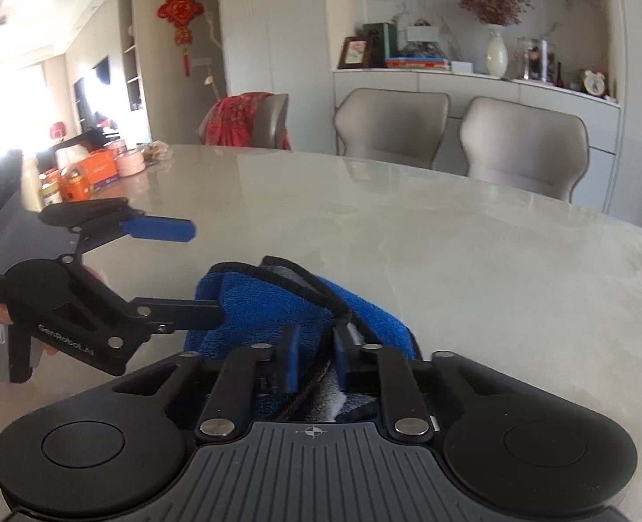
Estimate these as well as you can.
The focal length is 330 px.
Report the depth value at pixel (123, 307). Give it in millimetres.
143 mm.

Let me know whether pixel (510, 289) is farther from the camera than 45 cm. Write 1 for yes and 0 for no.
0

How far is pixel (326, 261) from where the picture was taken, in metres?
0.339 m.

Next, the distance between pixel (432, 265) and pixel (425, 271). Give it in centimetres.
1.5 cm.

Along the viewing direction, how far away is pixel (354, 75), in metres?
1.275 m.

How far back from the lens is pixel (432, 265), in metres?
0.320 m.

